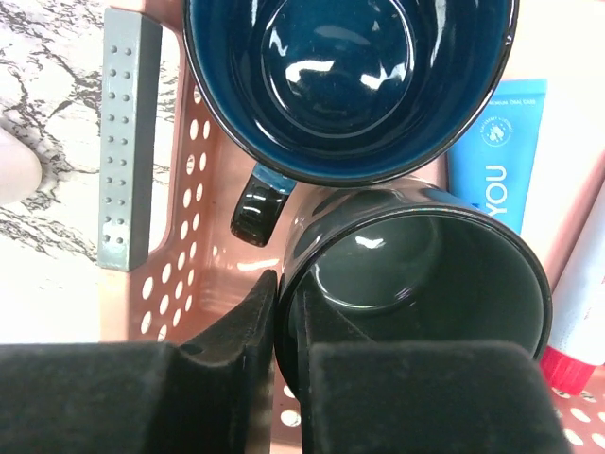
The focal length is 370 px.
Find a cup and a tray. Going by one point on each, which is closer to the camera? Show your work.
Cup: at (395, 262), depth ~ 19.3 cm
Tray: at (164, 293), depth ~ 15.9 cm
Compare the depths: 15.9 < 19.3
Closer: tray
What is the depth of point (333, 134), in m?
0.177
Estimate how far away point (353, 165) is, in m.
0.116
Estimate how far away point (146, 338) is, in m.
0.146
